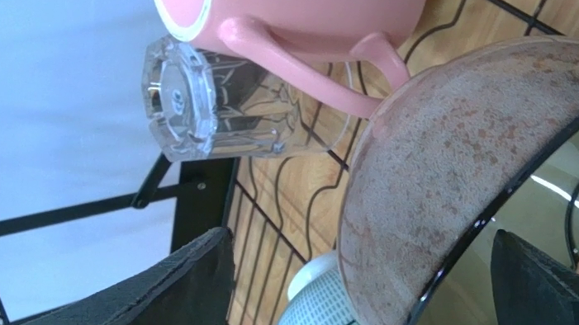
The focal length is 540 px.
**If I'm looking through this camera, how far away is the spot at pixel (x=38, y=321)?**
3.6 in

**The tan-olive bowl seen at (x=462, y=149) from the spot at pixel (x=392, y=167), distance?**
0.8 in

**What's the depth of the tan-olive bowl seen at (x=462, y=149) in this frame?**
5.0 in

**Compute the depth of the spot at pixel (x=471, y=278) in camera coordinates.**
7.9 in

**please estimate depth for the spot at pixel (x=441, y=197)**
4.9 in

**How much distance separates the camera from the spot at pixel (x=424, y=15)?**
11.0 in

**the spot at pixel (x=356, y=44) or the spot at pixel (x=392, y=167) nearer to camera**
the spot at pixel (x=392, y=167)

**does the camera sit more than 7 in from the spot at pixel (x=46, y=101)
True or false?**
true

